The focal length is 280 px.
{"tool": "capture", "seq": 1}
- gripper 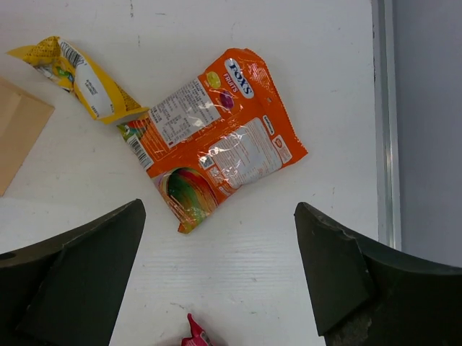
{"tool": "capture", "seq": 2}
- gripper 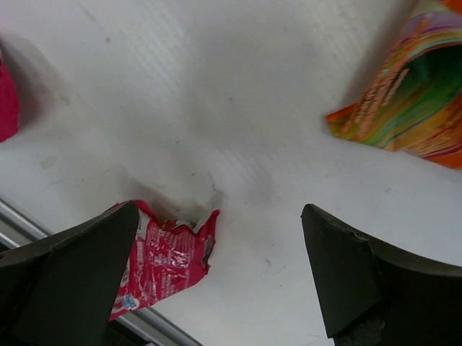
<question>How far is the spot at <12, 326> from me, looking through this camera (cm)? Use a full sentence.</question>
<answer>The estimated depth of the spot at <12, 326> from the camera is 6.7 cm.</answer>
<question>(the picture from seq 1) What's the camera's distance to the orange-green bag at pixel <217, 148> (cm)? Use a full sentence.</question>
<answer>The orange-green bag at pixel <217, 148> has a depth from the camera of 27.6 cm.</answer>
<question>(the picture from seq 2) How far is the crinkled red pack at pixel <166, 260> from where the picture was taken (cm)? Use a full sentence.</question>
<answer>Seen from the camera, the crinkled red pack at pixel <166, 260> lies at a depth of 18.4 cm.</answer>
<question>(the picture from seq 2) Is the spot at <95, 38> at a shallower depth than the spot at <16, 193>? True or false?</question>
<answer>true</answer>
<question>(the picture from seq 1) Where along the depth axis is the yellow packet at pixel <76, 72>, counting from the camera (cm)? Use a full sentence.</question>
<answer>The yellow packet at pixel <76, 72> sits 26.2 cm from the camera.</answer>
